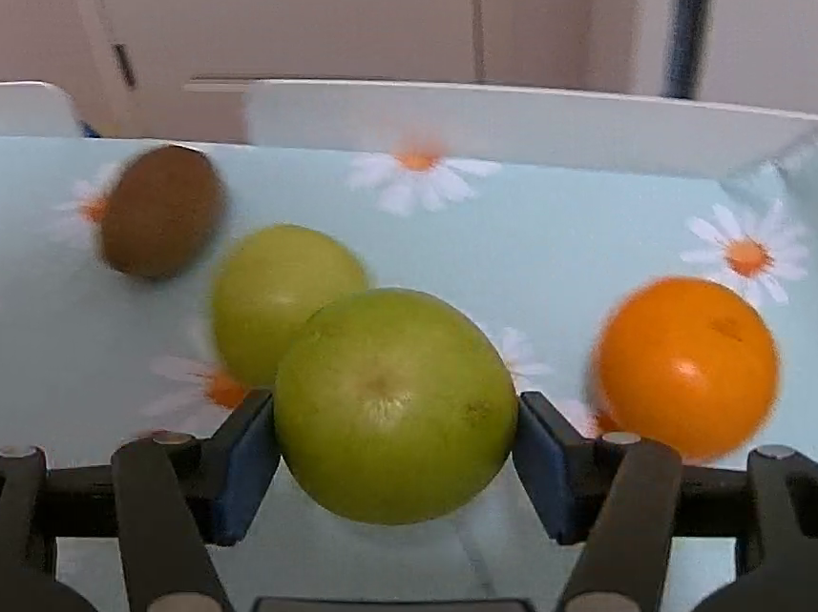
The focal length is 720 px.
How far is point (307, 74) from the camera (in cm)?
137.5
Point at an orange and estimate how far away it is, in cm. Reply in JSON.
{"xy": [685, 363], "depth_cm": 19.1}
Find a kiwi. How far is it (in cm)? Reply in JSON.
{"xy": [166, 204], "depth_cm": 27.7}
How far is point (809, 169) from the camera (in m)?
0.259
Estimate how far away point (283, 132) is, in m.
0.330
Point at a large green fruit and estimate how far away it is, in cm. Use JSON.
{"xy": [393, 401], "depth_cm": 11.8}
